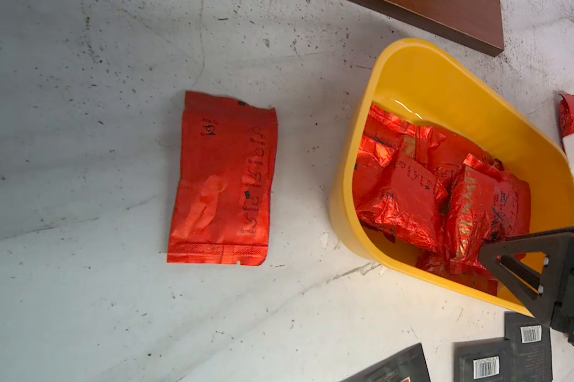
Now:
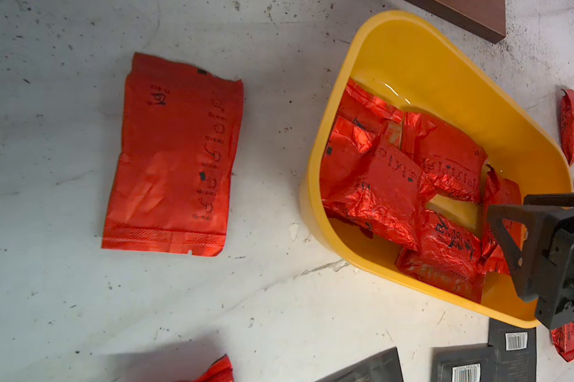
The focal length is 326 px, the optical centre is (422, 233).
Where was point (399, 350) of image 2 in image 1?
[423, 346]
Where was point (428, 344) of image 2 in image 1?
[450, 339]
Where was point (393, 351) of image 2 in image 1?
[418, 346]
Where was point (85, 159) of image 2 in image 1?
[149, 186]
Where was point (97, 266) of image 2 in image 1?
[163, 278]
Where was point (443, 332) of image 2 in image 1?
[462, 328]
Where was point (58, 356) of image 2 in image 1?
[134, 359]
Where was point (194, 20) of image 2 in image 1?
[232, 59]
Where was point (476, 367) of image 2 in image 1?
[495, 359]
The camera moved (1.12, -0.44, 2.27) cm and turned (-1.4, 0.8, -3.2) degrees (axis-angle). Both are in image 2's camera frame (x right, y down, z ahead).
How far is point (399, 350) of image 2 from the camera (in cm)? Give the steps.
Match in image 1: (423, 346)
Lens distortion: small, but non-square pixels can throw off triangulation
Depth by eye ≈ 27.4 cm
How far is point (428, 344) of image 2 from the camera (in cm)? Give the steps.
Match in image 1: (450, 339)
Lens distortion: small, but non-square pixels can throw off triangulation
Depth by eye ≈ 29.3 cm
